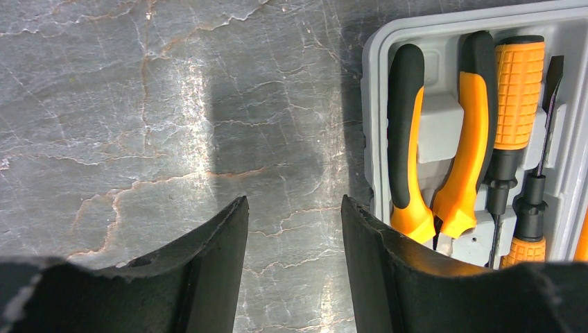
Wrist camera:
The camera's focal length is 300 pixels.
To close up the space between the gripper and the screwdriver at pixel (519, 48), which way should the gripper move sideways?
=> Right
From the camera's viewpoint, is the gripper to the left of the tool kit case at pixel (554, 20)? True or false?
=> True
